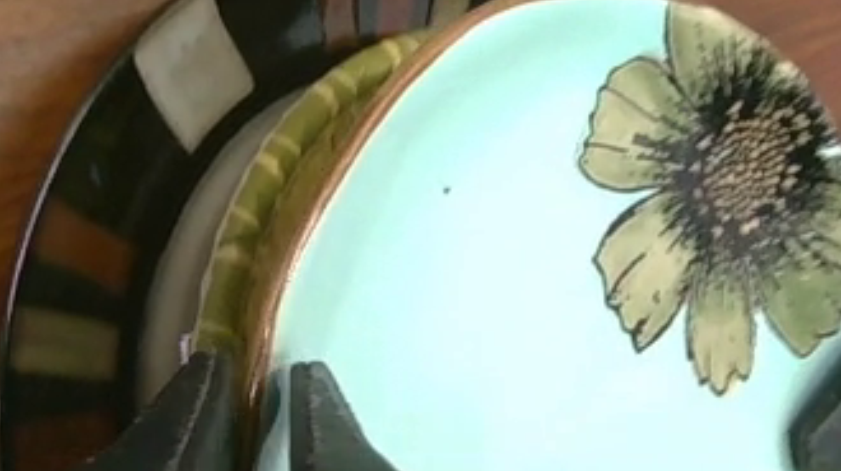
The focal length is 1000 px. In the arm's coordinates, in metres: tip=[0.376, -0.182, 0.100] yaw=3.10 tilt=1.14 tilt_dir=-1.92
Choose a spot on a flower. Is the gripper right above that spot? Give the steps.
Flower: pixel (755, 220)
Where the gripper would land: (260, 381)
Offset right in the image ≈ 0.132 m
Offset up in the image ≈ 0.040 m
Image right, in the arm's axes = (cos(yaw), sin(yaw)) = (cos(3.10), sin(3.10)) = (-0.999, 0.042)
Image up, in the arm's axes = (-sin(yaw), cos(yaw)) = (-0.042, -0.999)
Move = offset right × image right + offset up × image up = 0.132 × (-0.999, 0.042) + 0.040 × (-0.042, -0.999) = (-0.134, -0.034) m
Goal = tip + move = (0.376, -0.182) + (-0.134, -0.034) = (0.242, -0.216) m
Length of the move = √((-0.134)² + (-0.034)²) = 0.138 m
Lined up (within 0.02 m)? 0.138 ≥ 0.02, so no
